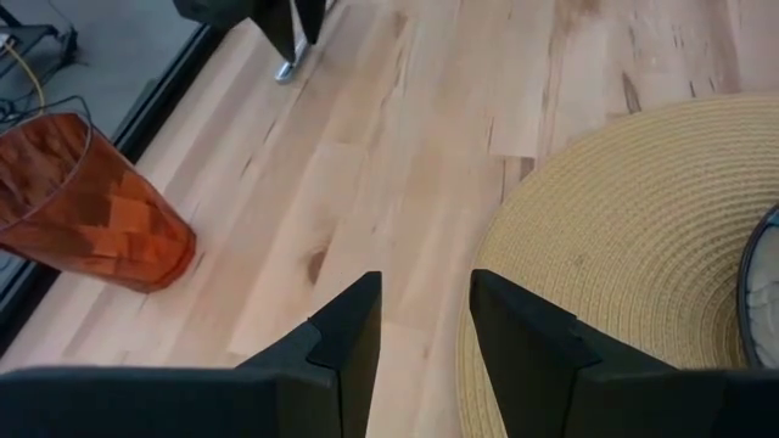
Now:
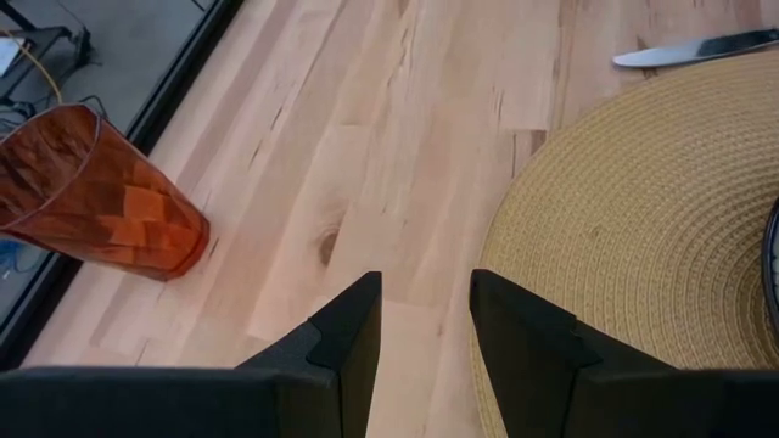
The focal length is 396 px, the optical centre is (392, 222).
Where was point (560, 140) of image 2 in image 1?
[548, 167]
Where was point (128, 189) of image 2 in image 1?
[115, 199]
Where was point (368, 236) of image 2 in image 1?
[357, 255]
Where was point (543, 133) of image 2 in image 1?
[532, 160]
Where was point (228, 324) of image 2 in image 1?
[211, 339]
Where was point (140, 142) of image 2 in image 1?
[128, 150]
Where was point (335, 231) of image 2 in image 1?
[324, 249]
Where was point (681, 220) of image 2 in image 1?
[661, 251]
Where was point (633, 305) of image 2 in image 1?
[615, 334]
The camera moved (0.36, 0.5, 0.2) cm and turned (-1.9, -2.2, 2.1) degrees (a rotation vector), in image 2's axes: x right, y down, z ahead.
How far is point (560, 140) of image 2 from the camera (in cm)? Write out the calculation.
Same point in image 1: (548, 167)
Lens distortion: small
Corrected for the turn = (548, 167) rotated by (1.9, 2.2, -2.1) degrees = (564, 146)
Shift in y = 146 - 140 = 6 px, too small to triangulate
Depth by eye ~ 27.0 cm
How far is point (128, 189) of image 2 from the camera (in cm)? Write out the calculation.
Same point in image 1: (115, 199)
Lens distortion: small
Corrected for the turn = (115, 199) rotated by (1.9, 2.2, -2.1) degrees = (136, 196)
Shift in x = 136 - 128 = 8 px, too small to triangulate
Depth by eye ~ 24.7 cm
